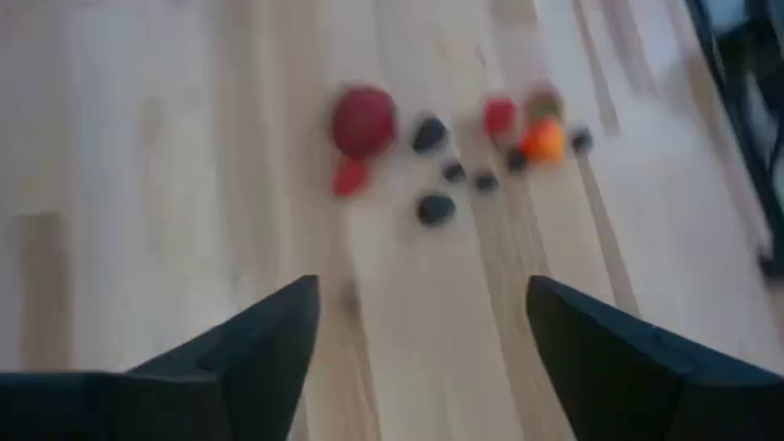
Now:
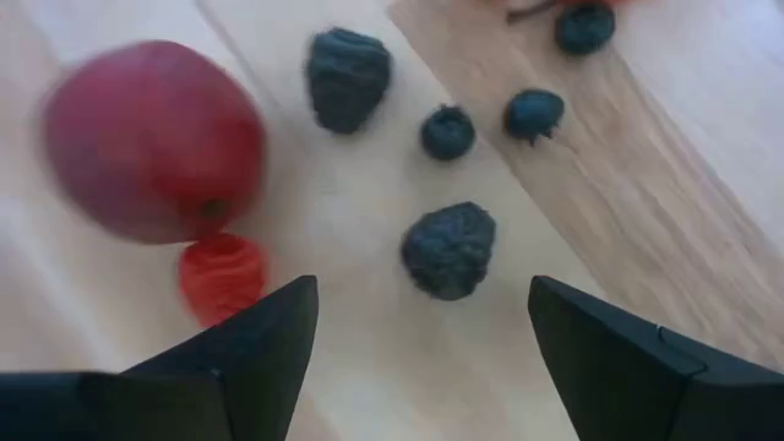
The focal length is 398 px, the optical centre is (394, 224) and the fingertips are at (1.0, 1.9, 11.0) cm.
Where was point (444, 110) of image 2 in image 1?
[457, 164]
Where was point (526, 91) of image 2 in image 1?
[489, 173]
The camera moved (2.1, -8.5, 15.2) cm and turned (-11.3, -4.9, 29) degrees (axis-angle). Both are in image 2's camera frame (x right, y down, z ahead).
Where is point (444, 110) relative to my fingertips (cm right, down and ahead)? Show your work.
In image 1: (457, 164)
Lens distortion: small
With the camera's turn undone = (457, 164) rotated by (11.3, 4.9, -29) degrees = (435, 48)
Shift in y = 48 - 110 = -62 px
Pixels from centre = 48 - 224 = -176 px
Depth = (focal length * move down - pixels from centre * move ahead) / shift = (398 * (-8.5) - (-176) * 15.2) / (-62) = (-3383 - (-2675.2)) / (-62) = -707.8 / (-62) = 11.4 cm
Right of the camera = (x - centre x) * depth / focal length = (444 - 394) * 11.4 / 398 = 1.4 cm
Down from the camera = (y - centre y) * depth / focal length = (110 - 224) * 11.4 / 398 = -3.3 cm
From the fingertips = (right, down, depth) - fingertips = (1.4, -3.3, 11.4) - (1.0, 1.9, 11.0) = (0.4, -5.2, 0.4) cm
Between the fingers? no
